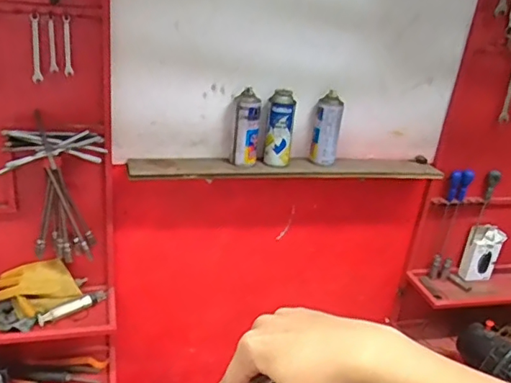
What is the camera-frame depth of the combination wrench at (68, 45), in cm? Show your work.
Edge pixels: (65, 15), (69, 75)
True size across the view ~ 12.3 cm
Apparent size = sqrt((69 - 65)**2 + (75 - 15)**2) = 60 px
Focal length ~ 540 px
Depth = focal length * true size / apparent size = 540 * 12.3 / 60 = 110.7 cm
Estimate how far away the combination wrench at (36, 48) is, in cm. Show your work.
Edge pixels: (35, 13), (38, 82)
True size across the view ~ 13.7 cm
Apparent size = sqrt((38 - 35)**2 + (82 - 13)**2) = 69 px
Depth = focal length * true size / apparent size = 540 * 13.7 / 69 = 107.2 cm
